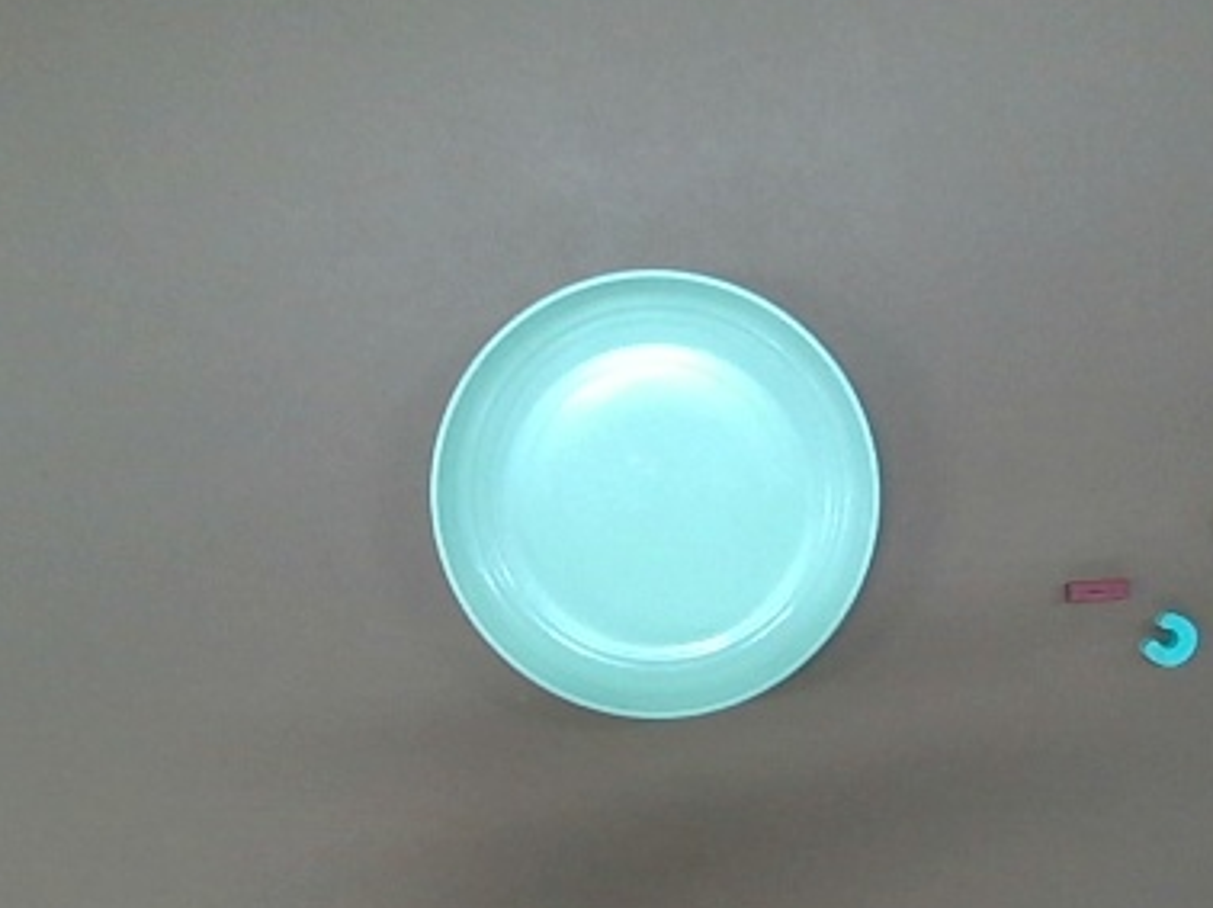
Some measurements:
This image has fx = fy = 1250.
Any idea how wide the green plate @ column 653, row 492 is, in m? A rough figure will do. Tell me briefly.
In reality, the green plate @ column 653, row 492 is 0.20 metres wide.
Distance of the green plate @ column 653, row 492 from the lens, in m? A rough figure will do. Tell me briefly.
The z-distance from the camera to the green plate @ column 653, row 492 is 0.57 metres.
